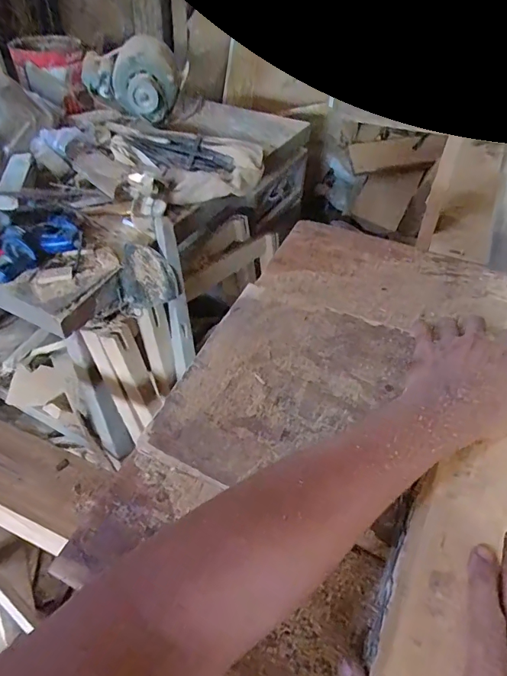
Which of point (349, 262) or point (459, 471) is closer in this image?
point (459, 471)

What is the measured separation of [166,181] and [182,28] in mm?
1351

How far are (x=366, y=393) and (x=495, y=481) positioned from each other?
0.425 ft

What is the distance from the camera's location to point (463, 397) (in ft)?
1.081

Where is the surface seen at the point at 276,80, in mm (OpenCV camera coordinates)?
(89, -981, 1669)

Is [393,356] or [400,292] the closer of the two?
[393,356]

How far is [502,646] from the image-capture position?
249 millimetres

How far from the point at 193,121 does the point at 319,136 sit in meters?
0.501

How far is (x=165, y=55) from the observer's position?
1069 mm

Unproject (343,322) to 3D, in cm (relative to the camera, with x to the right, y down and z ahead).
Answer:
(10.0, -1.7, 48.9)

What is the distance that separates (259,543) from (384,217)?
147.0 cm

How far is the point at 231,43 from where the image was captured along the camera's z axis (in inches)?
61.38

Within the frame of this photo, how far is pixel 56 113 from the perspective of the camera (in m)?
0.999

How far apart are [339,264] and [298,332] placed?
139 millimetres

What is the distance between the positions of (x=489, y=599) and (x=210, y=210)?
2.696 feet

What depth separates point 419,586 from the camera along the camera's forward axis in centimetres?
29.3

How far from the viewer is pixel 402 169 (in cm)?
146.9

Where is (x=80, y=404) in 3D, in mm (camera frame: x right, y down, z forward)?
(-407, 157, 1031)

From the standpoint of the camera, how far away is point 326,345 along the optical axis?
46.6cm

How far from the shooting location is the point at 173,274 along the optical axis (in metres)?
0.791

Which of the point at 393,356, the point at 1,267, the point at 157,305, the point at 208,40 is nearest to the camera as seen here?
the point at 393,356

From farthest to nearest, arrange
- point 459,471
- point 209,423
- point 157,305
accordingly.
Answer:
point 157,305, point 209,423, point 459,471

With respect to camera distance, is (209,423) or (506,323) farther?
(506,323)
